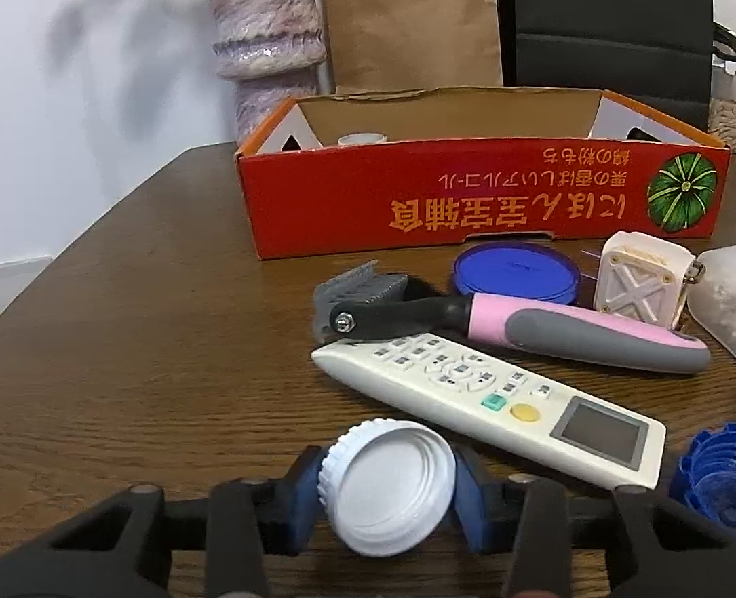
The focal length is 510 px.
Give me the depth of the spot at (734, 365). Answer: 194 mm.
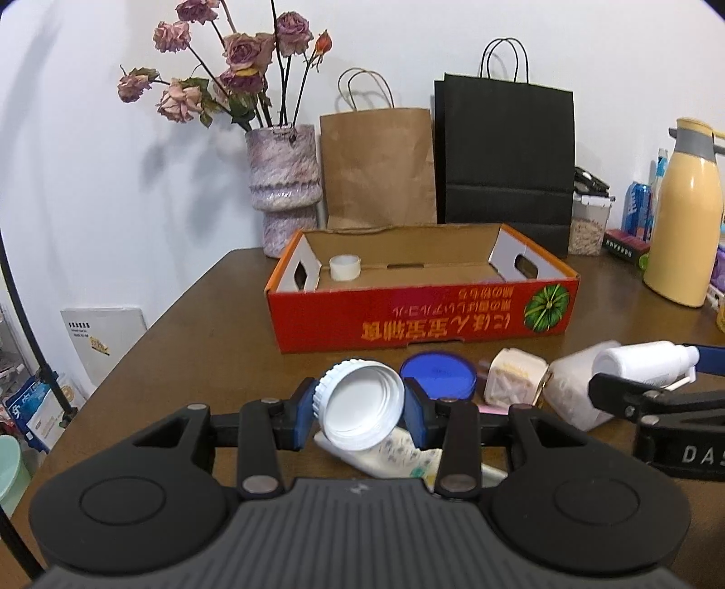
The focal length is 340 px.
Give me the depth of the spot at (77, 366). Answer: 933 mm.
